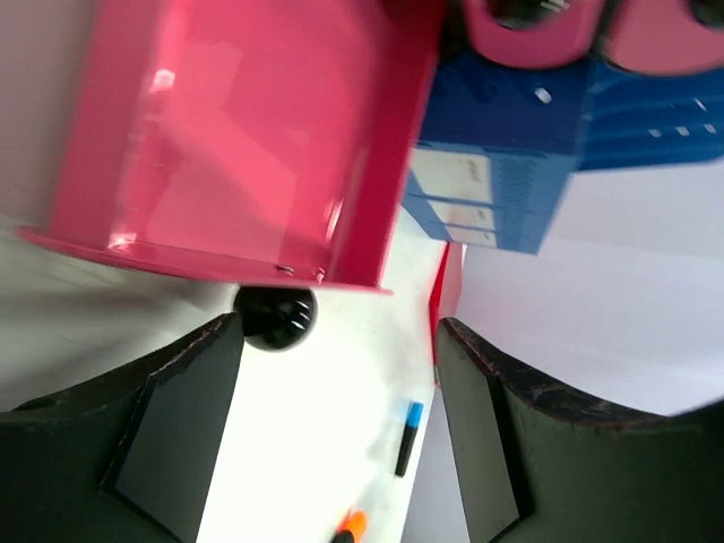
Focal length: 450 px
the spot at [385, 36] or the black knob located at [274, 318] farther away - the spot at [385, 36]
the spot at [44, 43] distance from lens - 9.9 centimetres
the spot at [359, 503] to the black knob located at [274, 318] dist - 38.0 centimetres
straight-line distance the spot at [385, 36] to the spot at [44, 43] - 17.5 centimetres
